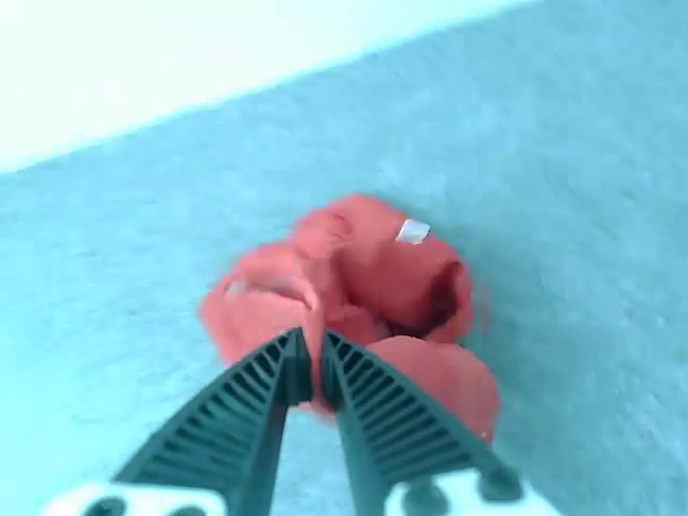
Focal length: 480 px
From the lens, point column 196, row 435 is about 0.091 m away.
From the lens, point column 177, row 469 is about 0.083 m away.
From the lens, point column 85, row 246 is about 0.430 m away.
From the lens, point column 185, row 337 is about 0.381 m away.
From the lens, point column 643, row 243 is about 0.351 m away.
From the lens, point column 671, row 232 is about 0.350 m away.
